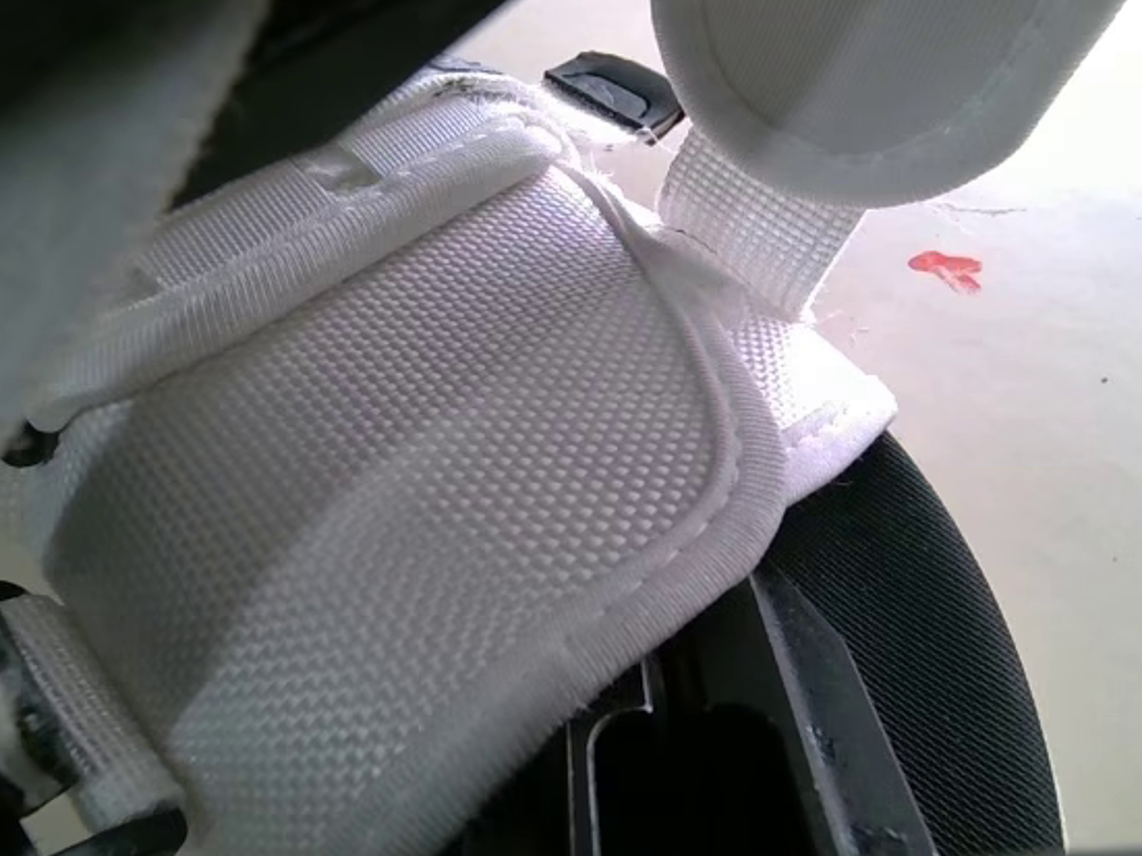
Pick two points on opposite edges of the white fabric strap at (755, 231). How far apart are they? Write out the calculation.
Actual size ~ 2.0 cm
Edge pixels: (664, 185), (827, 267)
Size in pixels = sqrt((827 - 664)**2 + (267 - 185)**2) = 182 px
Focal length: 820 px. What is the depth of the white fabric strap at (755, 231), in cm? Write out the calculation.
Distance = focal length * actual size / size in pixels = 820 * 2.0 / 182 = 9.0 cm
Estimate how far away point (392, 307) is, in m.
0.076
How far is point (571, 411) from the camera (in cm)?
7.0
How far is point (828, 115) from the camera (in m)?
0.069
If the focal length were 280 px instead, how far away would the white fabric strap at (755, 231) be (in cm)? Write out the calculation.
Distance = focal length * actual size / size in pixels = 280 * 2.0 / 182 = 3.1 cm
